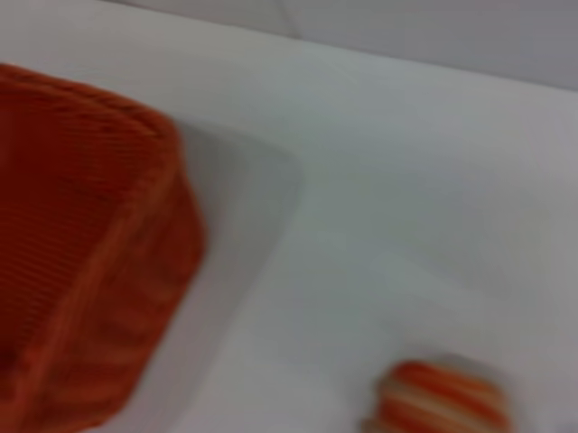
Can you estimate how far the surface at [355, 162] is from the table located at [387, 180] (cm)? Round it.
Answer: 3 centimetres.
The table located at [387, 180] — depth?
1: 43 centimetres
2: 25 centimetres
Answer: 1
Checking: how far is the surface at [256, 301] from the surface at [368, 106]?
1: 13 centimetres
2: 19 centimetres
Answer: 2
